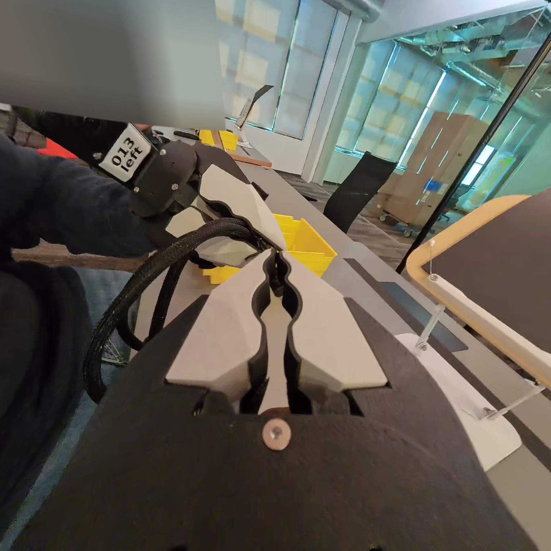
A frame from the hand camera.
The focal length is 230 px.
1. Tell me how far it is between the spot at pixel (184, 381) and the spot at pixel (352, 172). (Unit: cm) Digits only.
169.1
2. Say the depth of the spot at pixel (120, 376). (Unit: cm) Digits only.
6.5
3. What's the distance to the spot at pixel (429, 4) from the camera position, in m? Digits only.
2.918
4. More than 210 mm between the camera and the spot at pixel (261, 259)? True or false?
false
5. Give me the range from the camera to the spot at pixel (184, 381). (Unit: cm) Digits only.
6.4
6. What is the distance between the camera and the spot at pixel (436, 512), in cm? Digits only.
4.0
